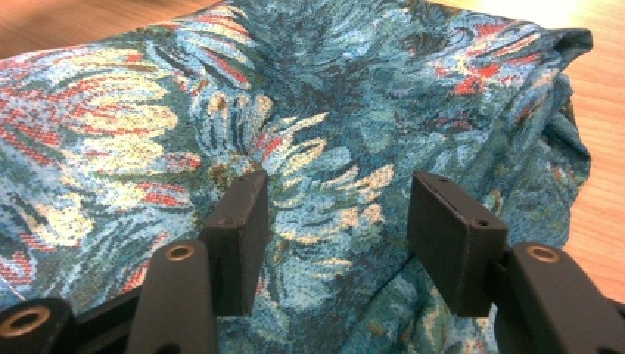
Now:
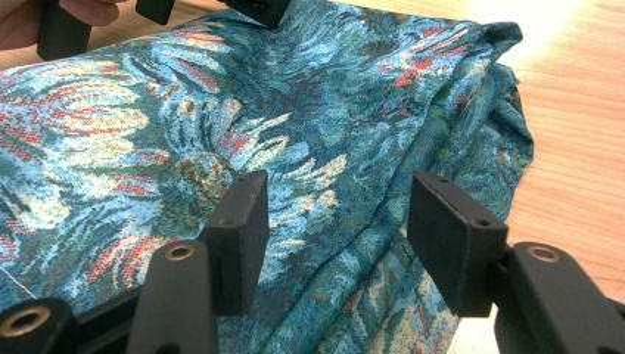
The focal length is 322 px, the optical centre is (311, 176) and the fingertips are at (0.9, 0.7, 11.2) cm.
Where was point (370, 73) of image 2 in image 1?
[423, 75]
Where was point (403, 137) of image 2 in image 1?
[463, 153]
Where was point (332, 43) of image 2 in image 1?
[368, 30]
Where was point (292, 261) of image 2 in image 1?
[339, 285]
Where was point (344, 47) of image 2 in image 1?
[382, 37]
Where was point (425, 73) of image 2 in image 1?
[490, 82]
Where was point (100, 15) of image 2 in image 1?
out of view
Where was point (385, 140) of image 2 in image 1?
[441, 154]
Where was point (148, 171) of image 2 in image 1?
[179, 179]
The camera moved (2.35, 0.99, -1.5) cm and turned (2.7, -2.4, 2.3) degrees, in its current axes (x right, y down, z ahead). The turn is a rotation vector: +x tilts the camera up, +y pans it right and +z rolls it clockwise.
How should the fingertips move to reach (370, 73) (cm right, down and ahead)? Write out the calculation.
Match in image 1: (423, 75)
Lens distortion: small
With the camera's turn undone = (423, 75) rotated by (-2.7, 2.4, -2.3) degrees = (433, 85)
Disparity in x = 433 - 370 = 63 px
Pixels from centre = 433 - 311 = 122 px
Depth = (focal length * move right - pixels from centre * move ahead) / disparity = (322 * 2.35 - 122 * (-1.5)) / 63 = (756.7 - (-183)) / 63 = 939.7 / 63 = 14.9 cm
Right of the camera = (x - centre x) * depth / focal length = (370 - 311) * 14.9 / 322 = 2.7 cm
Down from the camera = (y - centre y) * depth / focal length = (73 - 176) * 14.9 / 322 = -4.8 cm
From the fingertips = (right, down, depth) - fingertips = (2.7, -4.8, 14.9) - (0.9, 0.7, 11.2) = (1.8, -5.5, 3.7) cm
Would closing now pinch that exact spot? no
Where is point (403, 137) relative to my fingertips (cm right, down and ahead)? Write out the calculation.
Match in image 1: (463, 153)
Lens distortion: small
With the camera's turn undone = (463, 153) rotated by (-2.7, 2.4, -2.3) degrees = (479, 161)
Disparity in x = 479 - 403 = 76 px
Pixels from centre = 479 - 311 = 168 px
Depth = (focal length * move right - pixels from centre * move ahead) / disparity = (322 * 2.35 - 168 * (-1.5)) / 76 = (756.7 - (-252)) / 76 = 1008.7 / 76 = 13.3 cm
Right of the camera = (x - centre x) * depth / focal length = (403 - 311) * 13.3 / 322 = 3.8 cm
Down from the camera = (y - centre y) * depth / focal length = (137 - 176) * 13.3 / 322 = -1.6 cm
From the fingertips = (right, down, depth) - fingertips = (3.8, -1.6, 13.3) - (0.9, 0.7, 11.2) = (2.9, -2.3, 2.1) cm
Would closing now pinch that exact spot? no
